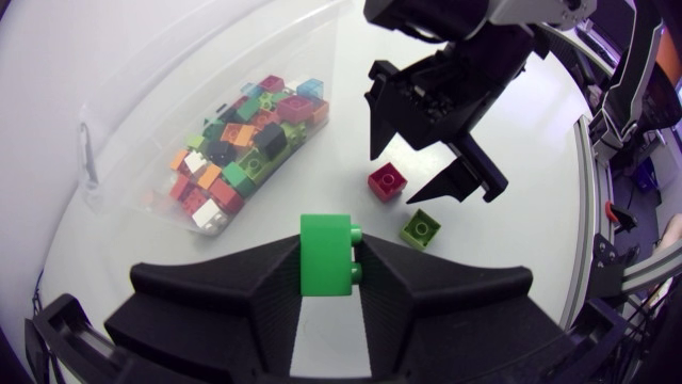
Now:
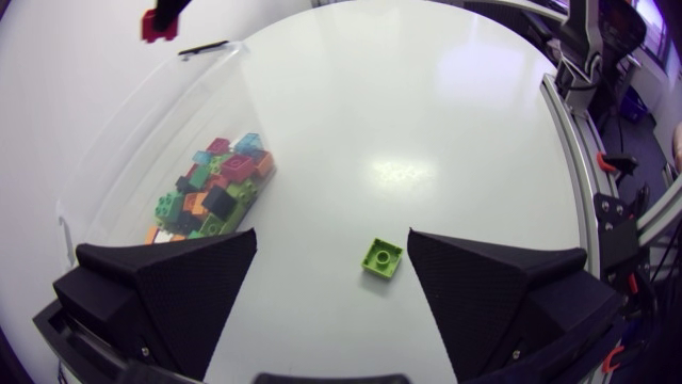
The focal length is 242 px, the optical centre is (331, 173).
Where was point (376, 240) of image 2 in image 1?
[419, 211]
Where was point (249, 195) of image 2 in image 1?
[299, 139]
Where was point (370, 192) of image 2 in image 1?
[415, 166]
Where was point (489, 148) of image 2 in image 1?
[520, 160]
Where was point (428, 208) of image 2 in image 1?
hidden
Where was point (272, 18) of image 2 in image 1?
out of view
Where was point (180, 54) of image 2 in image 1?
out of view
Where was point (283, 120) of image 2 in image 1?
[339, 75]
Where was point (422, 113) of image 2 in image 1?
hidden
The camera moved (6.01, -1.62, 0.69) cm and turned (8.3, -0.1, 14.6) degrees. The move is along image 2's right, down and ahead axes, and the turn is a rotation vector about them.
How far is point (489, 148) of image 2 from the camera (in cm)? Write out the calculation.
Same point in image 1: (520, 160)
Lens distortion: too large to triangulate
Depth by eye: about 28.2 cm
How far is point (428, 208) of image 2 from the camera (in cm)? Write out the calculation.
Same point in image 1: hidden, so can't triangulate
Depth by eye: about 25.7 cm
